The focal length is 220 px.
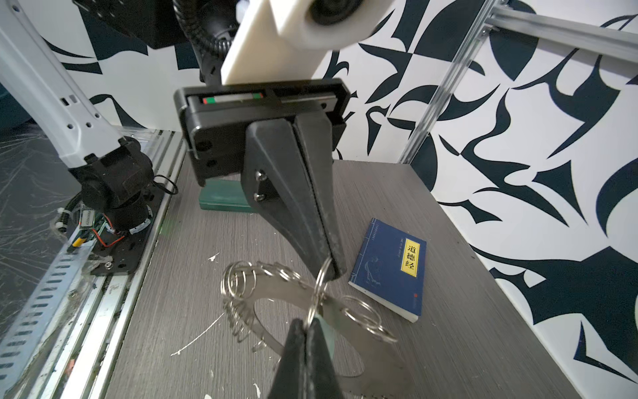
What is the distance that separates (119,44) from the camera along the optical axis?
496 mm

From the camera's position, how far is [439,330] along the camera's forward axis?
39.9cm

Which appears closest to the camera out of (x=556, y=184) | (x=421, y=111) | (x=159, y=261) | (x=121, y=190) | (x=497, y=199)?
(x=121, y=190)

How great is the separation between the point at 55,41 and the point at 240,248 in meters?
0.578

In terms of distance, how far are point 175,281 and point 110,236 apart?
0.138 m

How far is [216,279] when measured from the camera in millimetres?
381

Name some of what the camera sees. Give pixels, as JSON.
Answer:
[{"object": "wire split ring", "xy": [319, 287]}, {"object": "keyring", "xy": [282, 288]}]

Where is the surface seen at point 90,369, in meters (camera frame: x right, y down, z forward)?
(-0.265, 0.194, 0.275)

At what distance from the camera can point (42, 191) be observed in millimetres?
422

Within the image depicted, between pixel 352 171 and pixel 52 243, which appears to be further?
pixel 352 171

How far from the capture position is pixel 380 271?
44.1cm

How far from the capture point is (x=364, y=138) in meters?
0.760

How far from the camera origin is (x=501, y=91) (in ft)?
1.762

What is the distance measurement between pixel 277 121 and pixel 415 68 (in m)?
0.692

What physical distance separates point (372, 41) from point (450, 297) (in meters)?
0.591

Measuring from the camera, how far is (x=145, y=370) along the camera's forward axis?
286 millimetres

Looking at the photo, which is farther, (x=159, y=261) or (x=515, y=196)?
(x=515, y=196)

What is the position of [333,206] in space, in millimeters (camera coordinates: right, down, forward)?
(15, 2, 115)
